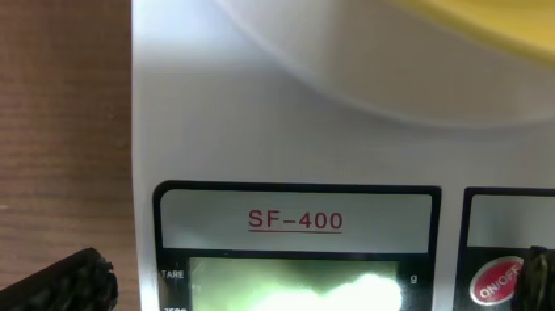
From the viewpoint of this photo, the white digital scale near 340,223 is 10 centimetres away.
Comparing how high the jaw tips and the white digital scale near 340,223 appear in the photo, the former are lower.
